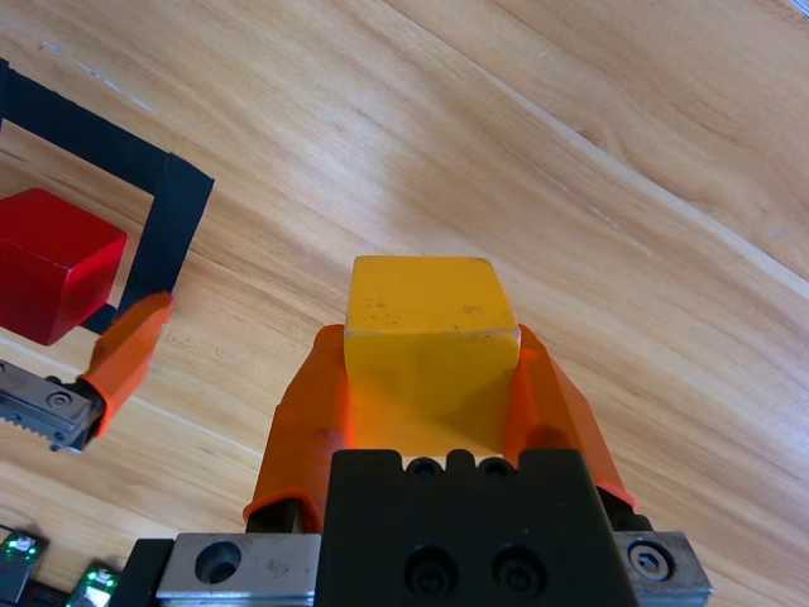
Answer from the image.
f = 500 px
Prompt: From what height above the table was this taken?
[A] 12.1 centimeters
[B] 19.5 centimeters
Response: [B]

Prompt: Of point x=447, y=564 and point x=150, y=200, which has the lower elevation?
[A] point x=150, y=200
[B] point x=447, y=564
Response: [A]

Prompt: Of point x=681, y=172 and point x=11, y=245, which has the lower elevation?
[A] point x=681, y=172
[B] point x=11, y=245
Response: [A]

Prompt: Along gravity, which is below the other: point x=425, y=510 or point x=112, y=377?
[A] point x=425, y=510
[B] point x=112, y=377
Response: [B]

